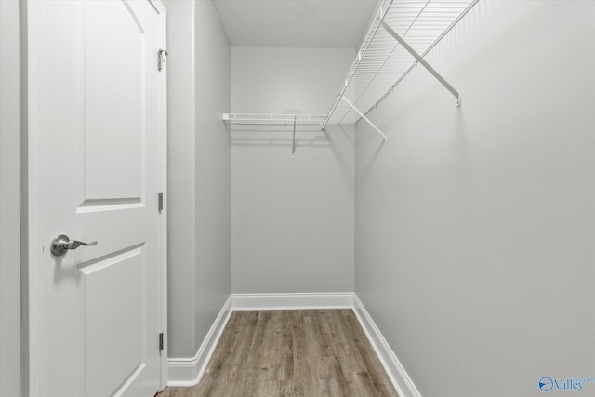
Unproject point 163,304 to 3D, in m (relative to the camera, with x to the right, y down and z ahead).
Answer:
(-0.75, 0.59, 1.53)

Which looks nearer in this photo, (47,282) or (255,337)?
(47,282)

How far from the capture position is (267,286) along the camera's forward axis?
8.67 feet

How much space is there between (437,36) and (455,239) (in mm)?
854

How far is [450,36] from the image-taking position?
107 centimetres

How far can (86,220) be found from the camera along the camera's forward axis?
1.02 m

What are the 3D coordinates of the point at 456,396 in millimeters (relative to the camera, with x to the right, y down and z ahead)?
(597, 741, 1034)

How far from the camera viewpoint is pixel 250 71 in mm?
2629

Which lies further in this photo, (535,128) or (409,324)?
(409,324)

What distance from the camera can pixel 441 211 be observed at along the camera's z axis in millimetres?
1157

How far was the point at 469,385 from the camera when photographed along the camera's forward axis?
38.1 inches

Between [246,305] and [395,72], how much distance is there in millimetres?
2279

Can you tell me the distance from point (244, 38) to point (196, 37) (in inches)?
39.3

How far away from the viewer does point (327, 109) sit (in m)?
2.68

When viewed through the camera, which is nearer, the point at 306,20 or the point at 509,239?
the point at 509,239

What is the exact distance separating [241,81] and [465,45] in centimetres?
207

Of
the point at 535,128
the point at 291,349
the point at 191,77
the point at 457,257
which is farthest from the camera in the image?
the point at 291,349

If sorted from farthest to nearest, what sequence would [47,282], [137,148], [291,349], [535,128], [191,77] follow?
[291,349] → [191,77] → [137,148] → [47,282] → [535,128]

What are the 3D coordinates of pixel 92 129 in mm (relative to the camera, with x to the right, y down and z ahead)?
(-766, -257, 1033)

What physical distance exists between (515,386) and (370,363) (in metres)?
1.14

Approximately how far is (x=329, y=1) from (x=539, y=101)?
1.81 m

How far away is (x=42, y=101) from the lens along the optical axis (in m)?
0.83

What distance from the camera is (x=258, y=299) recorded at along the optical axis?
104 inches
